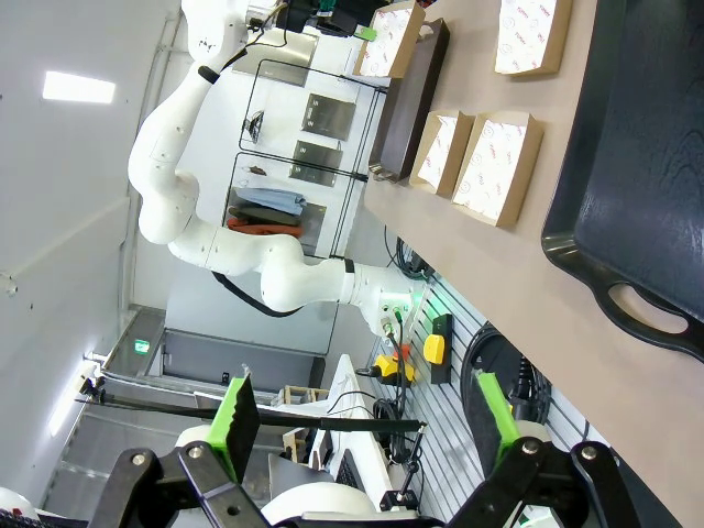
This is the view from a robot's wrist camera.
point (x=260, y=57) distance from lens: 3.70 m.
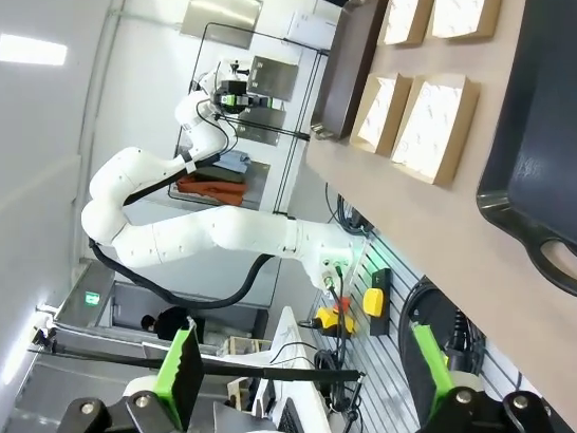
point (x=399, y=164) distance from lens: 0.55 m.
